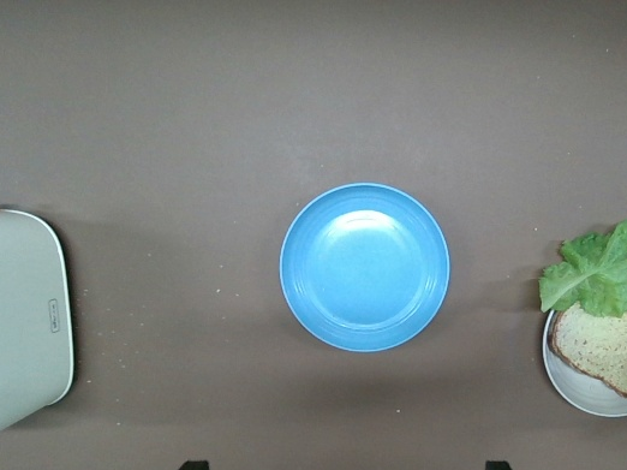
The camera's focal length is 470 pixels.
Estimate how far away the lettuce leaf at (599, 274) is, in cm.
58.2
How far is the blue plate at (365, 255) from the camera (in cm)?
55.6
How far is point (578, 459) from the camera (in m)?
0.62
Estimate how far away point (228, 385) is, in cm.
58.3
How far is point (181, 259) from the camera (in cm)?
55.8
